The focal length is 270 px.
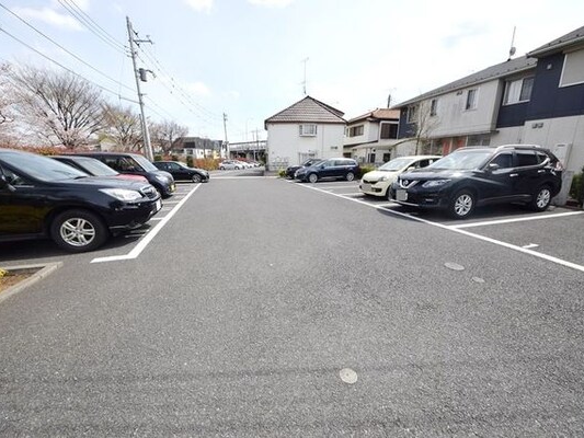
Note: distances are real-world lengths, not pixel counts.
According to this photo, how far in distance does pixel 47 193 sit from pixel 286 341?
13.5 ft

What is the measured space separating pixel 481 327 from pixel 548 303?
39.4 inches

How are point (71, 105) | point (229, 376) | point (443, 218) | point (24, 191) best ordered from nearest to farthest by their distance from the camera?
1. point (229, 376)
2. point (24, 191)
3. point (443, 218)
4. point (71, 105)

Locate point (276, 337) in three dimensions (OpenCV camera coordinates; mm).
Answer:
(-130, 991, 2221)

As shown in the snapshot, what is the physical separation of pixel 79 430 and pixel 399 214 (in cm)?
681

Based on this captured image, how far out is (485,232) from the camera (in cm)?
520

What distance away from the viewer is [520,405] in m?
1.64

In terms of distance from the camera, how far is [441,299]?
9.21 feet

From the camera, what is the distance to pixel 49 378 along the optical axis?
5.89 feet

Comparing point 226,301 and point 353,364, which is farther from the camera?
point 226,301

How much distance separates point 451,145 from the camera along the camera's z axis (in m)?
17.8

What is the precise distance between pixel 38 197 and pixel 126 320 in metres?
2.81

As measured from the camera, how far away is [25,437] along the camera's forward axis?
140 centimetres

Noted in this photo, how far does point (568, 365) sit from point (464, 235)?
11.1 ft

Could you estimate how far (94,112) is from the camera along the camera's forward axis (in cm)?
2690

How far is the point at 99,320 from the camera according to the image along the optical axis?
244cm

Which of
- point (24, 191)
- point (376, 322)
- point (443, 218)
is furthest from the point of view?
point (443, 218)

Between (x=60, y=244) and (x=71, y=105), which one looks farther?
(x=71, y=105)

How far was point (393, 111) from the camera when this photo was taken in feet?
89.2

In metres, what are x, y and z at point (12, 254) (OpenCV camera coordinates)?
(-4.37, 0.55, 4.07)

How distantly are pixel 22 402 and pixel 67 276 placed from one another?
84.6 inches

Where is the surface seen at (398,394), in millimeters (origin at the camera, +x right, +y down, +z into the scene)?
(675, 1118, 1708)
